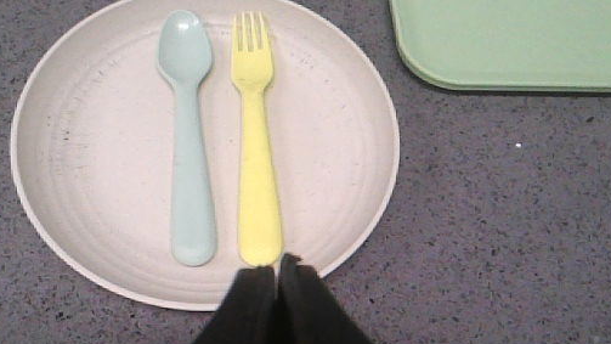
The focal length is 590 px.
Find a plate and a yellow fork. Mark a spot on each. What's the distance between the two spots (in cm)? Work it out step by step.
Plate: at (92, 122), depth ≈ 33.6 cm
Yellow fork: at (259, 227), depth ≈ 30.4 cm
Difference in the image plane ≈ 11.0 cm
Depth difference = 33.6 - 30.4 = 3.2 cm
Straight-line distance = √(difference in the image plane² + depth difference²) = √(11.0² + 3.2²) = 11.5 cm
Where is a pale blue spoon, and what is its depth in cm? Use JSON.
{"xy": [184, 43], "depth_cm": 35.8}
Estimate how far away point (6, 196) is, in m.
0.313
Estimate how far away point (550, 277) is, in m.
0.312
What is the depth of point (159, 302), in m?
0.267
